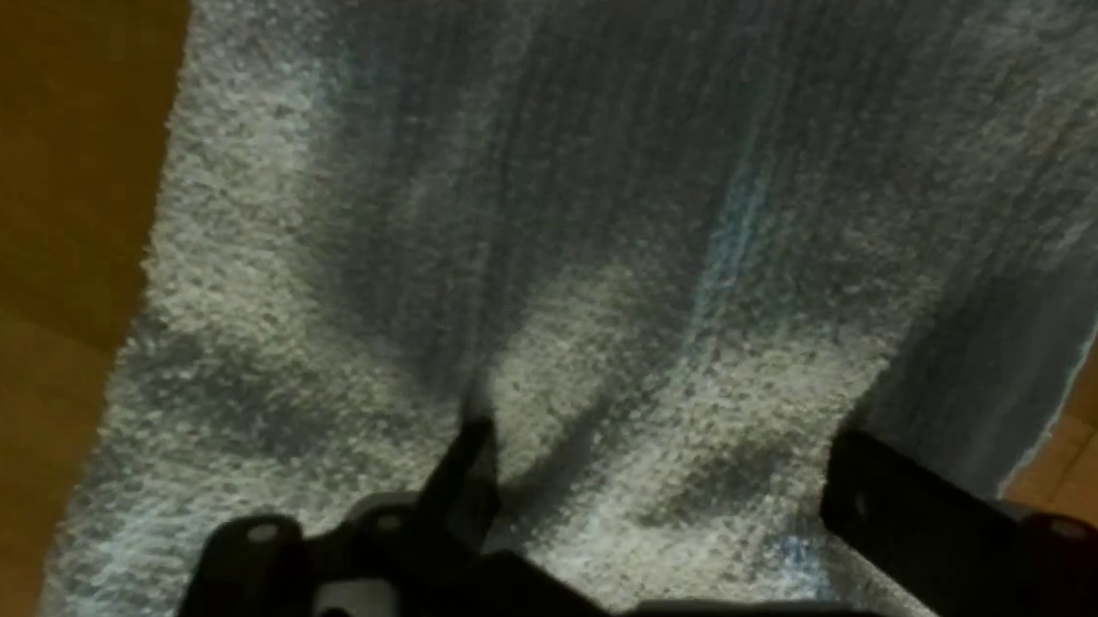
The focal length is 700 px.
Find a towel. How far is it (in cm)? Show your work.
Position in the image: (714, 224)
Edge pixels: (125, 345), (1087, 345)
Size in the image = 1087 - 125 = 962 px
Actual size ~ 19.3 cm
Depth = focal length * actual size / size in the image = 700 * 19.3 / 962 = 14.0 cm
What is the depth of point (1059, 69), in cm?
12.6
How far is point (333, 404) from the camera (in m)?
0.15
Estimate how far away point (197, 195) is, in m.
0.14
